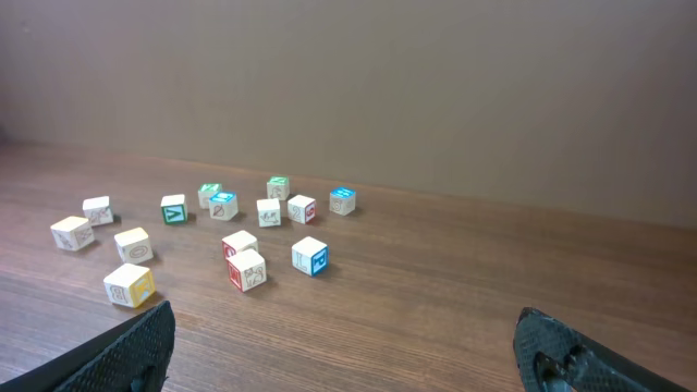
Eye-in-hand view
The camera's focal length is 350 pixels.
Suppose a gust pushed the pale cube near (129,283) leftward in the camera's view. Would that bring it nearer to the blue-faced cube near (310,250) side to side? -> No
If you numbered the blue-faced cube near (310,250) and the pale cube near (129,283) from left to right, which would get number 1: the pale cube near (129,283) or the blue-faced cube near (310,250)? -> The pale cube
